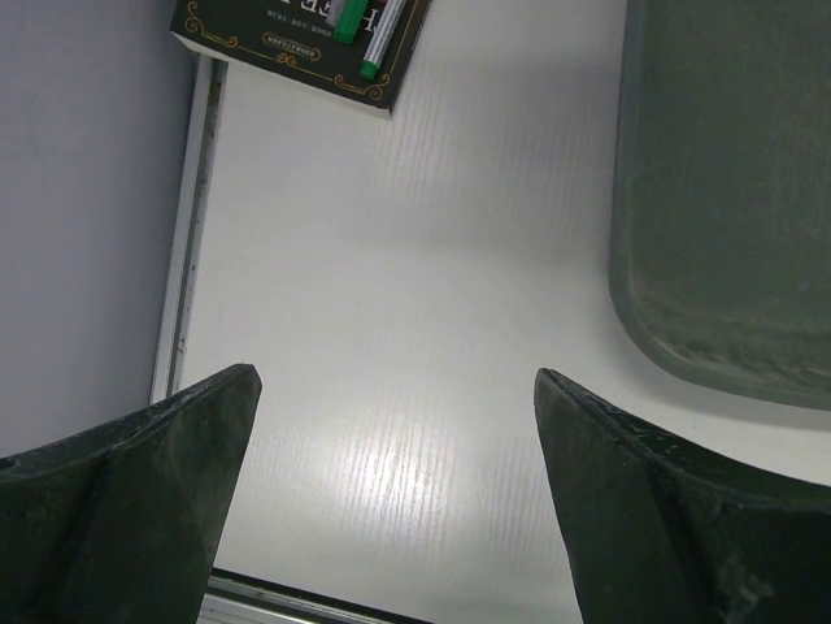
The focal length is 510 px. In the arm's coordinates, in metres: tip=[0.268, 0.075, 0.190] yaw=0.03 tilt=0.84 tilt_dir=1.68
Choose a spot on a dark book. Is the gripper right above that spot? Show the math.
Dark book: pixel (283, 38)
Going straight down, the gripper lands at: (447, 334)
Error right in the image ≈ -0.102 m
Error up in the image ≈ 0.187 m
Image right, in the arm's axes = (cos(yaw), sin(yaw)) = (cos(0.03), sin(0.03)) = (1.000, 0.030)
Image up, in the arm's axes = (-sin(yaw), cos(yaw)) = (-0.030, 1.000)
Move = error right * image right + error up * image up = -0.102 * (1.000, 0.030) + 0.187 * (-0.030, 1.000) = (-0.108, 0.184) m
New position = tip + move = (0.268, 0.075) + (-0.108, 0.184) = (0.160, 0.259) m
Length of the move = sqrt((-0.108)^2 + 0.184^2) = 0.213 m
Lined up (within 0.02 m)? 0.213 >= 0.02, so no
